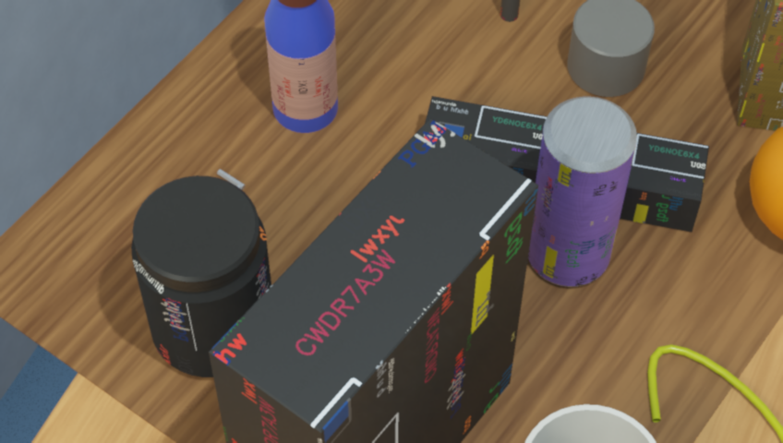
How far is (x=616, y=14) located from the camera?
1.074 metres

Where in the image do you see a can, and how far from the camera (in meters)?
(580, 189), 0.918 meters

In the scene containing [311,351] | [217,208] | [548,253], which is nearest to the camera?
[311,351]

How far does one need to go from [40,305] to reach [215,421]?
0.138 metres

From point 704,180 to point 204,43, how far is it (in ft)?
1.163

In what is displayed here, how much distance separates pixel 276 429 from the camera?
0.761 m

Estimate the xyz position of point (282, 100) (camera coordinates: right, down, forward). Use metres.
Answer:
(-0.071, -0.079, 1.054)

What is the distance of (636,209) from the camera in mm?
1027

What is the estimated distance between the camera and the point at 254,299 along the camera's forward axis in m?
0.923

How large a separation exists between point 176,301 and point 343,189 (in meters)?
0.190

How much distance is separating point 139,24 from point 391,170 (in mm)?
925

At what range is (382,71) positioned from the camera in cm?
110.5

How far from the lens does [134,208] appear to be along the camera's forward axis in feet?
3.425

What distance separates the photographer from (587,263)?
38.86 inches

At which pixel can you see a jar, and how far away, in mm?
[198, 266], 886 mm

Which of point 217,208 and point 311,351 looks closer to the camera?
point 311,351

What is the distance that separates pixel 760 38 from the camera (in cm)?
102.2

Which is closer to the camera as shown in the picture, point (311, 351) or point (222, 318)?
point (311, 351)

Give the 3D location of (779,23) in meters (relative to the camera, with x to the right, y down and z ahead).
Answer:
(0.237, -0.121, 0.990)
